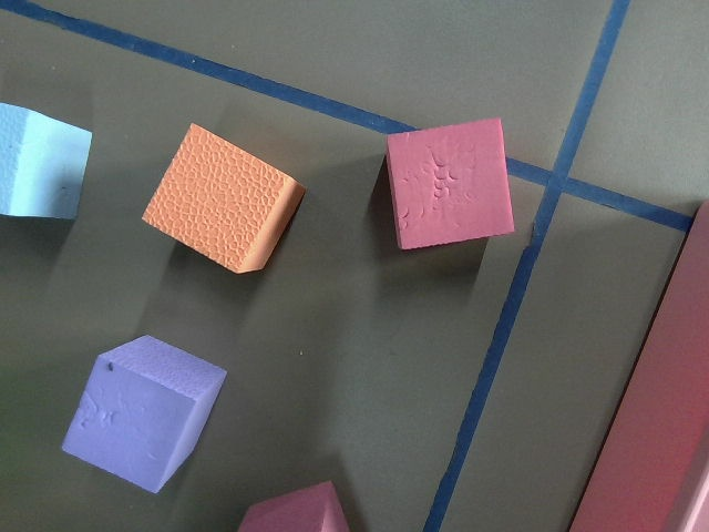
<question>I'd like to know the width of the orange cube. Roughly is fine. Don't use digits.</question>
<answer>seventy-six millimetres</answer>
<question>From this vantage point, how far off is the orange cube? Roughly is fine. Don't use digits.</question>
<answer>two hundred seventy-four millimetres</answer>
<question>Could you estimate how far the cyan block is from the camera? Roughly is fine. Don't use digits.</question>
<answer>two hundred ninety-three millimetres</answer>
